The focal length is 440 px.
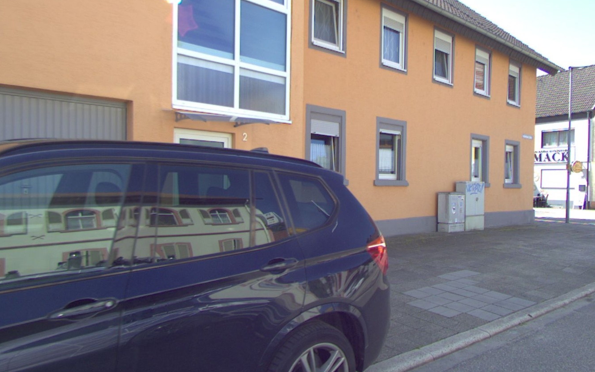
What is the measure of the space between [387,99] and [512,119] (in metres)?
7.07

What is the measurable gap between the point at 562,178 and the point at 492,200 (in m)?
20.4

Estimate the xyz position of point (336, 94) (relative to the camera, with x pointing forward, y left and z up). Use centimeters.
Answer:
(990, -89, 198)

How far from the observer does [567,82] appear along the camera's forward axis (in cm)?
3344

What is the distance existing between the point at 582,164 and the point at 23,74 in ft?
108

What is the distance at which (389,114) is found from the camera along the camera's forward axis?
11.1 meters

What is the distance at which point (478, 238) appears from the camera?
35.3ft

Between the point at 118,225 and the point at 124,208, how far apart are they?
8 centimetres

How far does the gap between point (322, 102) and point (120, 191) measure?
787 cm

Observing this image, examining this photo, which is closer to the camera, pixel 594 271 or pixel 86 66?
pixel 86 66

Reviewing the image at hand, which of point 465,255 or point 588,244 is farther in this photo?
point 588,244

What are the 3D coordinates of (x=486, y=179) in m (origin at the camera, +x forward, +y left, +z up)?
(14.61, -6.32, 0.22)

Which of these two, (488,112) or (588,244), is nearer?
(588,244)

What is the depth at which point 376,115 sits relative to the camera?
1083cm

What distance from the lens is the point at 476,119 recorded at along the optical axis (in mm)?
13990

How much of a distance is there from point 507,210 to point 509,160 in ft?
6.81

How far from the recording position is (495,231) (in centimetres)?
1246

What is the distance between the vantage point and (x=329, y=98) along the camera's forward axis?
32.1 ft

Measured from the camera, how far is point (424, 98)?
12.1 metres

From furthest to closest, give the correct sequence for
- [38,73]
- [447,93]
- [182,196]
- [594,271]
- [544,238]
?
[447,93], [544,238], [594,271], [38,73], [182,196]

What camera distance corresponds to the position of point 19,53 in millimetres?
5058

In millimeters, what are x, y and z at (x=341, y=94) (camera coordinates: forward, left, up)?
(10020, -1007, 1997)

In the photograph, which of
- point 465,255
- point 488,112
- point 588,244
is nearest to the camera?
point 465,255
